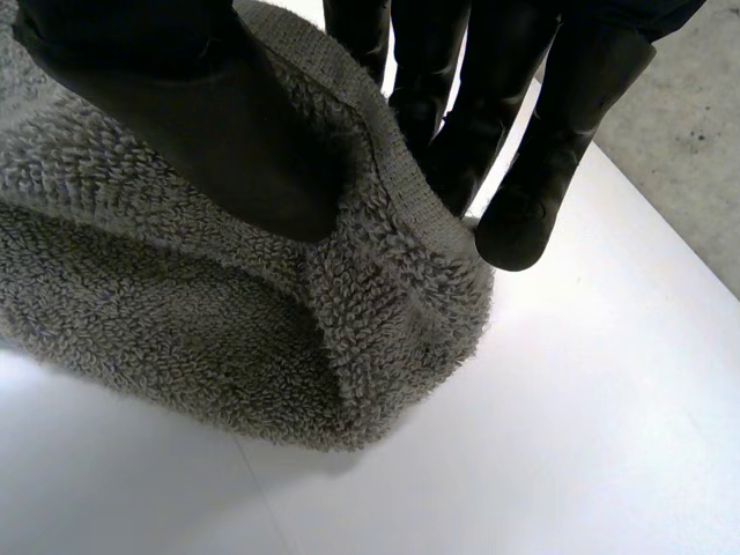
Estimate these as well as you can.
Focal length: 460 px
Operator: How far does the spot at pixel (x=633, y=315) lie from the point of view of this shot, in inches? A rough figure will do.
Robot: roughly 16 inches
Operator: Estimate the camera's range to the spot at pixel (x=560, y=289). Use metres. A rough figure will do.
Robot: roughly 0.38 metres
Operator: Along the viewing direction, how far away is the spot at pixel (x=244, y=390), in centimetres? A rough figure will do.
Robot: roughly 21 centimetres
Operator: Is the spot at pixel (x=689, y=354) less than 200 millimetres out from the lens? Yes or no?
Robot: no
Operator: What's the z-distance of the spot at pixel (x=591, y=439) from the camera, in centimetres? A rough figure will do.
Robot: roughly 31 centimetres
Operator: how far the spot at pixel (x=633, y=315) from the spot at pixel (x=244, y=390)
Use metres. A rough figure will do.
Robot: roughly 0.35 metres
